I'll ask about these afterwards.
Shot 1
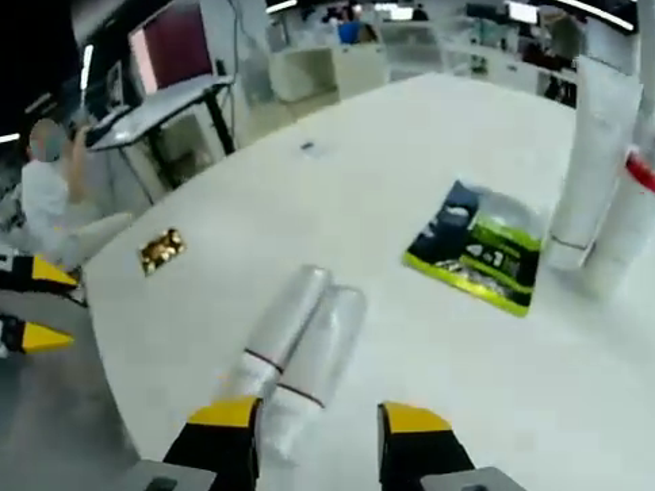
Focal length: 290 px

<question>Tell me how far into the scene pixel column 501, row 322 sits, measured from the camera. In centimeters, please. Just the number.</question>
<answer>18.3</answer>
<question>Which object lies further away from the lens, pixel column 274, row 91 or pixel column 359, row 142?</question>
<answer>pixel column 274, row 91</answer>
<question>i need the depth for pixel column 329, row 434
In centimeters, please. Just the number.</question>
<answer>14.8</answer>
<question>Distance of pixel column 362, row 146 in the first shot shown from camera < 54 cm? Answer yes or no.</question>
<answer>Yes.</answer>
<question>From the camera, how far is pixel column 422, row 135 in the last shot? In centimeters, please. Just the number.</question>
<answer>43.1</answer>
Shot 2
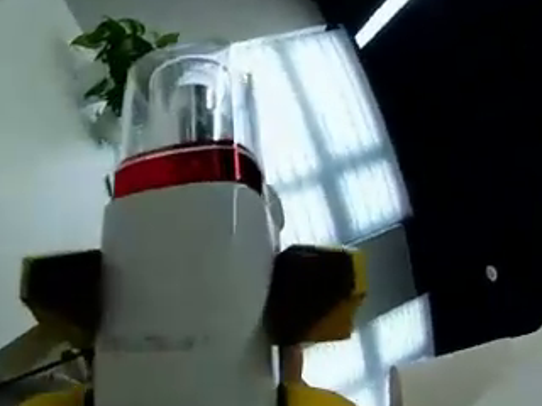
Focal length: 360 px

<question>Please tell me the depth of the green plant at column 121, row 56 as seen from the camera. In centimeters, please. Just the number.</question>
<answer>96.1</answer>
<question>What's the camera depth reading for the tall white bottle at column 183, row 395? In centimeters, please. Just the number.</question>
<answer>7.0</answer>
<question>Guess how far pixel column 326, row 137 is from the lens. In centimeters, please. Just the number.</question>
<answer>281.3</answer>
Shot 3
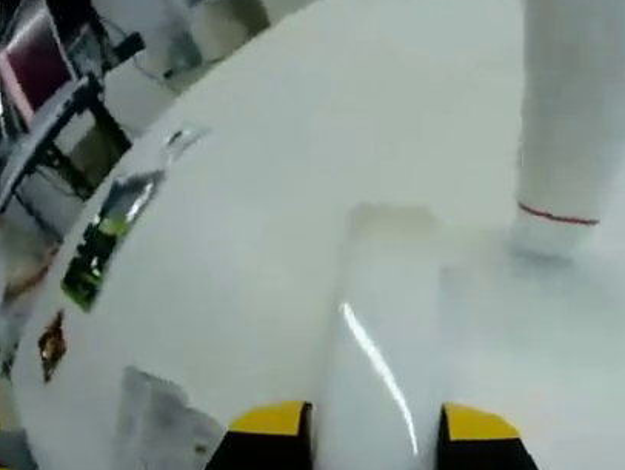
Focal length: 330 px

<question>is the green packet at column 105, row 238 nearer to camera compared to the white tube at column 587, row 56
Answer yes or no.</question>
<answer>No.</answer>
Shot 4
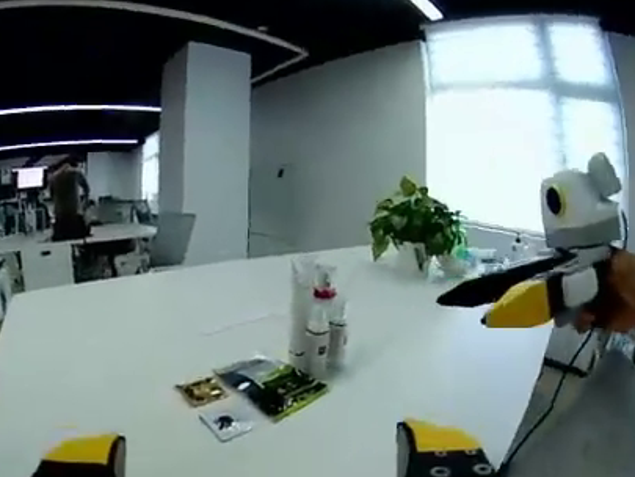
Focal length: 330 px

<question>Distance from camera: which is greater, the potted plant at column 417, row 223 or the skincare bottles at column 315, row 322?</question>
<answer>potted plant</answer>
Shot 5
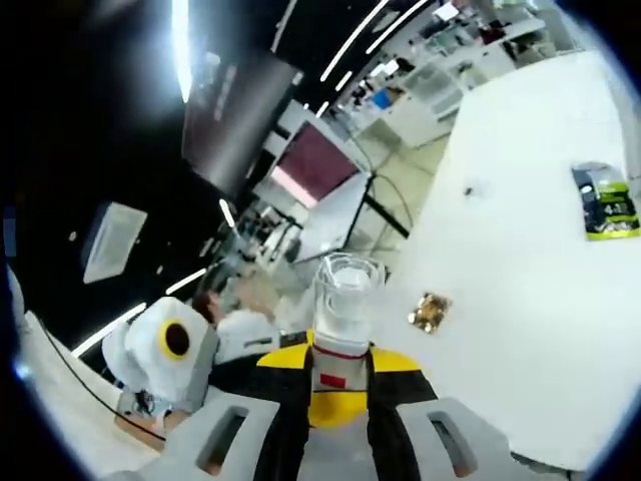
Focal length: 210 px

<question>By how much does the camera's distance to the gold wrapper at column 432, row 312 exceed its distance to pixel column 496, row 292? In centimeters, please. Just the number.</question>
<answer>8.1</answer>
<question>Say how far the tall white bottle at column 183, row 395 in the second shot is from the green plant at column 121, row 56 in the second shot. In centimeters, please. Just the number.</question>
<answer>110.5</answer>
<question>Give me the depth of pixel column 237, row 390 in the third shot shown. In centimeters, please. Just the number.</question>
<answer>15.1</answer>
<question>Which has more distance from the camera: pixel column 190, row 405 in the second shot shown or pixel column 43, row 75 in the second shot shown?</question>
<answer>pixel column 43, row 75 in the second shot shown</answer>
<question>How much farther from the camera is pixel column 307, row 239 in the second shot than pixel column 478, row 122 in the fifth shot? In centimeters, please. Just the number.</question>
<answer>228.3</answer>
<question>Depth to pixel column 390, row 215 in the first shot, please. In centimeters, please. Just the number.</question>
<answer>29.1</answer>
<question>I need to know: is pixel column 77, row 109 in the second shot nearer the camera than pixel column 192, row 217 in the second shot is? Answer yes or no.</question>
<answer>No.</answer>
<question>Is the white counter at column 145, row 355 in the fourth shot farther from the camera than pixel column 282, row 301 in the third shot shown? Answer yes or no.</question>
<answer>Yes.</answer>
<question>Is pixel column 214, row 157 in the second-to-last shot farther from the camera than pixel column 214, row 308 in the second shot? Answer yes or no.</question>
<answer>Yes.</answer>
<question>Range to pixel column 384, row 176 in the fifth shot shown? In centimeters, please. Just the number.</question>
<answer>300.3</answer>
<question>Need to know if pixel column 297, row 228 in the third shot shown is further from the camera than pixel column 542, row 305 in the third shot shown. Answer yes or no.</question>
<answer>Yes.</answer>
